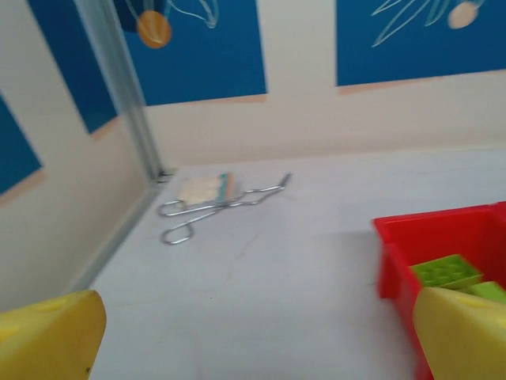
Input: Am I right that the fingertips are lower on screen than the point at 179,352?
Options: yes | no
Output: no
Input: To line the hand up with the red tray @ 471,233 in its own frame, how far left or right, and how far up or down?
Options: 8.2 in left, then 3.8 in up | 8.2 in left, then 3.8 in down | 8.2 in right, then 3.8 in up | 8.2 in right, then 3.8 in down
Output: 8.2 in right, then 3.8 in down
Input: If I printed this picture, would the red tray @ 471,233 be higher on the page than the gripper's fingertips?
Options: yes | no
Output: yes
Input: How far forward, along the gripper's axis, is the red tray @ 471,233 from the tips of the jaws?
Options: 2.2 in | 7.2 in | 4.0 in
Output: 7.2 in
